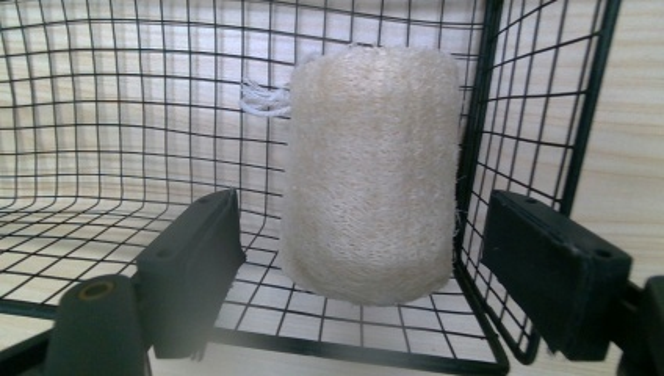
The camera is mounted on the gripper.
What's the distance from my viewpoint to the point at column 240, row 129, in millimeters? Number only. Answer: 169
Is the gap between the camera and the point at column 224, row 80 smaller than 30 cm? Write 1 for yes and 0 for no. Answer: 1
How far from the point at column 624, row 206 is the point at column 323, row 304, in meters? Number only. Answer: 0.153
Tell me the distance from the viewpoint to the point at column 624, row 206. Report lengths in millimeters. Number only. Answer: 157
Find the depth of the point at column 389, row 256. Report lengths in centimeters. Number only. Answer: 10.4
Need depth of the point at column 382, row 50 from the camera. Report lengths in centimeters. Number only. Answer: 9.9
